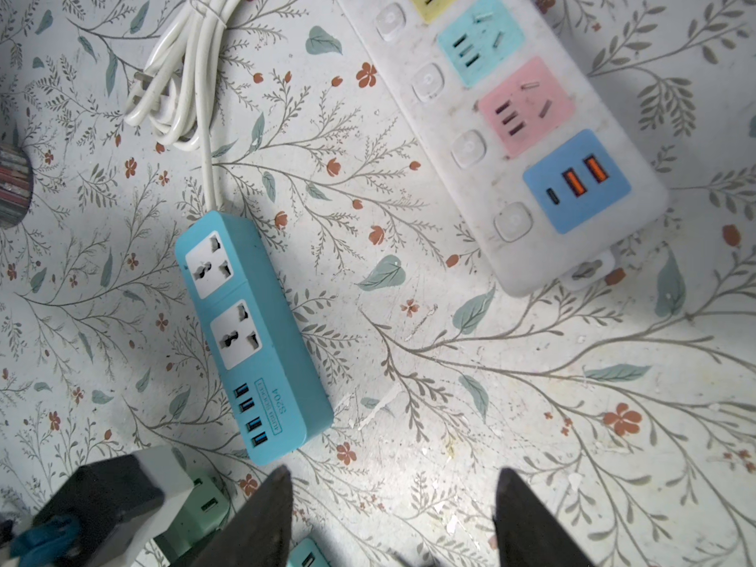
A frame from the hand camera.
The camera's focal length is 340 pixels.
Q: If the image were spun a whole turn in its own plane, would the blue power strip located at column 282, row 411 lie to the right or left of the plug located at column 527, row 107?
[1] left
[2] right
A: [1]
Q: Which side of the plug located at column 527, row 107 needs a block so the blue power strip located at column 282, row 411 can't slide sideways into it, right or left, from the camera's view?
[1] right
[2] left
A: [2]
